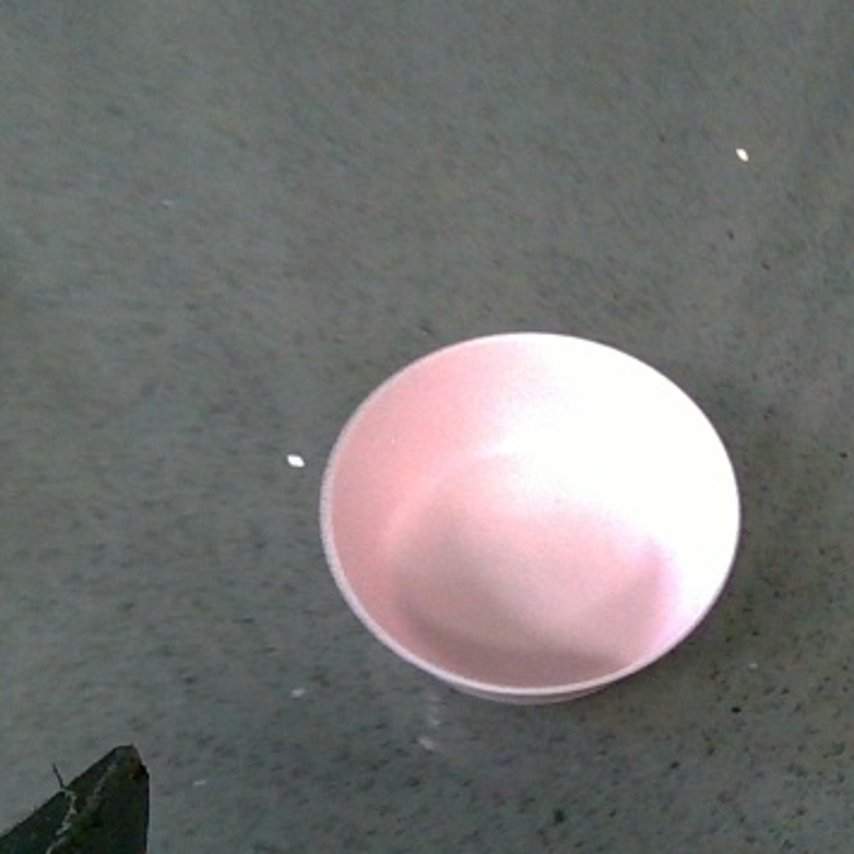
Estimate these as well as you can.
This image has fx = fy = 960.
Along where the gripper points, the separation between its tips and the bowl at pixel (530, 513) is 0.218 meters.
